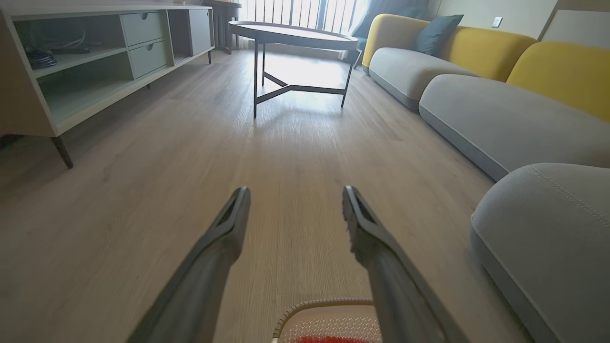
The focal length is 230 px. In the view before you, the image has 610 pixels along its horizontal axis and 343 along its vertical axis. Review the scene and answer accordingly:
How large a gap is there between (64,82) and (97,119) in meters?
0.20

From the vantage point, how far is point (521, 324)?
0.54m

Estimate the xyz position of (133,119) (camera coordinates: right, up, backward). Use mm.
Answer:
(-876, 232, -1194)

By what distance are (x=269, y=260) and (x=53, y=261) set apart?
0.54 meters

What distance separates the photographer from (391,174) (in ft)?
3.39

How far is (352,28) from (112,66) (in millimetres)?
3033

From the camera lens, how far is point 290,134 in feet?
4.11

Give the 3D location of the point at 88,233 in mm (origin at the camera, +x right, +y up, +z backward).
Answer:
(-598, -193, -634)

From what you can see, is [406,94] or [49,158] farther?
[406,94]

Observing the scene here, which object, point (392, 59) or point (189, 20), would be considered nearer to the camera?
point (189, 20)

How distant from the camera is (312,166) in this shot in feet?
3.37

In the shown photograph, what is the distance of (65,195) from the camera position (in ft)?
2.41

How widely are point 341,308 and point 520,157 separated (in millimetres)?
1002

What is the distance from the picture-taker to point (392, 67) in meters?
2.04

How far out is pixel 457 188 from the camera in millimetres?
1000

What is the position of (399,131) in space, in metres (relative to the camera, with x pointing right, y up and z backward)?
(0.589, 0.200, -1.431)

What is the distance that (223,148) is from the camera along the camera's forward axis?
1.06 meters

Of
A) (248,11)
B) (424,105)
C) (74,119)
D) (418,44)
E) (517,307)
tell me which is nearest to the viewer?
(517,307)

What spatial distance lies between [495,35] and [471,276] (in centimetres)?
188.9

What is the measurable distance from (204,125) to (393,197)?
3.209ft

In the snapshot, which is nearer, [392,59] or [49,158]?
[49,158]

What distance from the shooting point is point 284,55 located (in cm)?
298.6

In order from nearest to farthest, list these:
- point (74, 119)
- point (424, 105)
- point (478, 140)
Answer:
point (74, 119)
point (478, 140)
point (424, 105)
